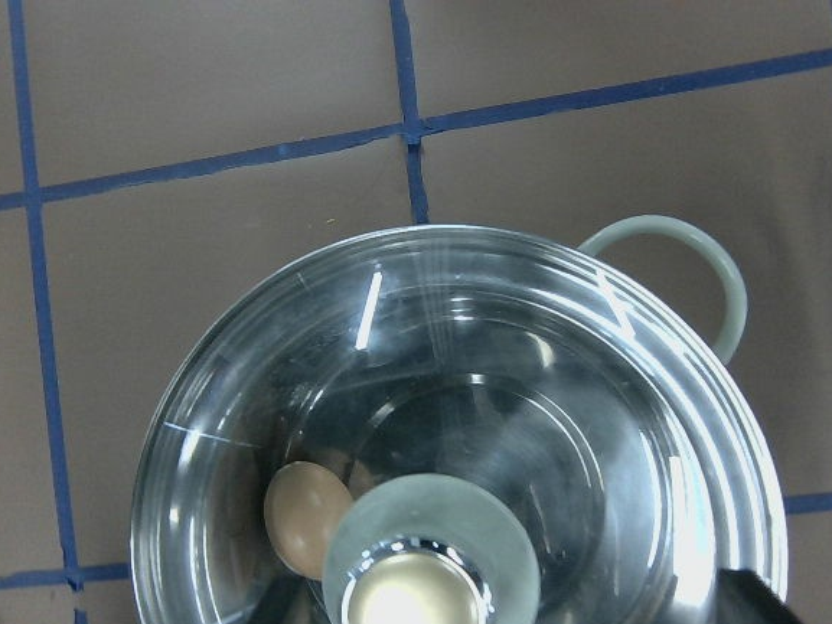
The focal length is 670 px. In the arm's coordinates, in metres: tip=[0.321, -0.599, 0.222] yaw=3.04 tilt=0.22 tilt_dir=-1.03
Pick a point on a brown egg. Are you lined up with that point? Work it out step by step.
Brown egg: pixel (307, 500)
Where the gripper would land: (518, 543)
Error right in the picture ~ -0.105 m
Error up in the picture ~ -0.001 m
Picture right, in the arm's axes = (cos(yaw), sin(yaw)) = (cos(3.04), sin(3.04)) = (-0.995, 0.101)
Picture up, in the arm's axes = (-sin(yaw), cos(yaw)) = (-0.101, -0.995)
Move = error right * picture right + error up * picture up = -0.105 * (-0.995, 0.101) + (-0.001) * (-0.101, -0.995) = (0.105, -0.010) m
New position = tip + move = (0.321, -0.599) + (0.105, -0.010) = (0.426, -0.609) m
Length of the move = sqrt(0.105**2 + (-0.010)**2) = 0.105 m
Lined up (within 0.02 m)? 0.105 >= 0.02, so no
